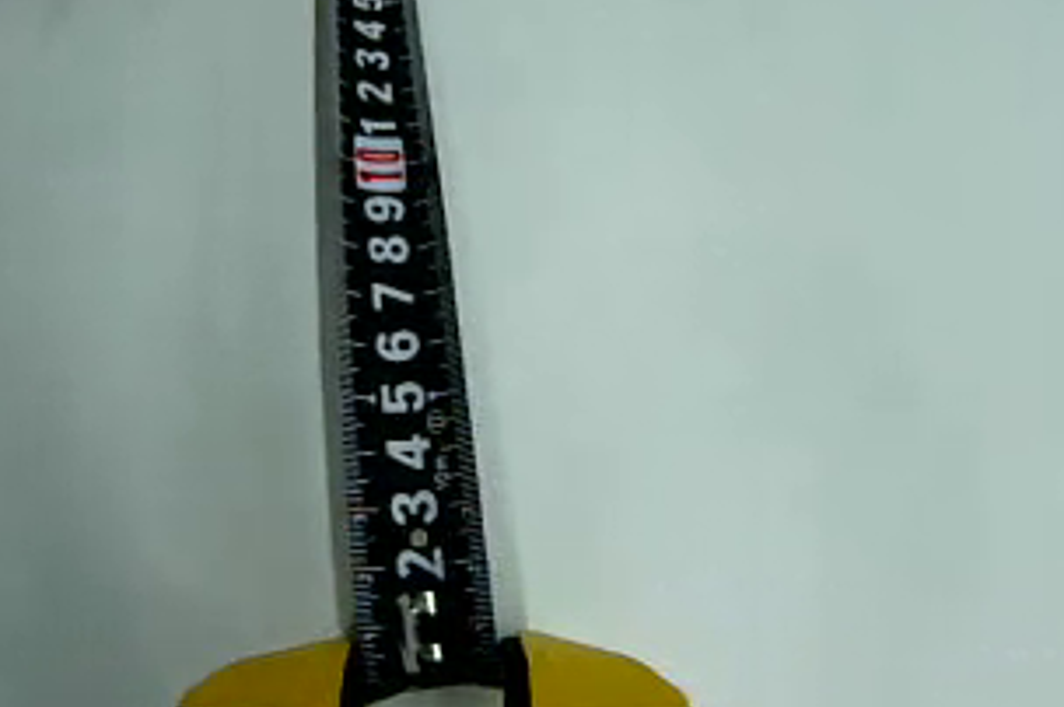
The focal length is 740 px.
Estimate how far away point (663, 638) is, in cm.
12.6
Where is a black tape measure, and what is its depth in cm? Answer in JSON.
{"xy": [421, 617], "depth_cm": 10.7}
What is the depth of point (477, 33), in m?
0.178
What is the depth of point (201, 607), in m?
0.129
